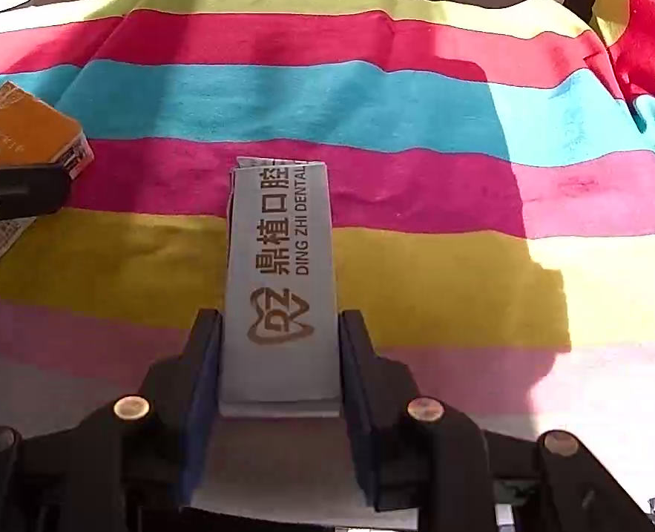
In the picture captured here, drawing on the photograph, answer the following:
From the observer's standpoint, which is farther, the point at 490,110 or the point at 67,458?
the point at 490,110

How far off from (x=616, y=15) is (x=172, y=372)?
1.022ft

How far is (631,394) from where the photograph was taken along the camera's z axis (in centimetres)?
12.7

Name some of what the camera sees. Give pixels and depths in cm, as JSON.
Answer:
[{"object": "long white dental box", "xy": [280, 280], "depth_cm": 12.2}]

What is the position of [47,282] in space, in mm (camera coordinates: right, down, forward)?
(-98, 8, 140)

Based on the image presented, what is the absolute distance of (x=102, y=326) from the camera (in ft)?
0.436

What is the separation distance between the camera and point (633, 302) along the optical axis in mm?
145

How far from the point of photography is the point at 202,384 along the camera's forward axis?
92 millimetres

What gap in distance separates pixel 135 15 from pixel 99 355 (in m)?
0.235

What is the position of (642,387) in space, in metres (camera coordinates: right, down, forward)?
(0.110, 0.046, 0.128)

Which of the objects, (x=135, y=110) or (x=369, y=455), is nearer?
(x=369, y=455)

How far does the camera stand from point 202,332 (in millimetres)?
107

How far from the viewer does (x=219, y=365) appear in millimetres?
109

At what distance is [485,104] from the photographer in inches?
8.17

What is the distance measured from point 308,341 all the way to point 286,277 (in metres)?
0.019

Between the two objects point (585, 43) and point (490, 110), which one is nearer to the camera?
point (490, 110)

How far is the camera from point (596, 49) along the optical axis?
23.1cm

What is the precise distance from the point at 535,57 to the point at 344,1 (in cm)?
13.2
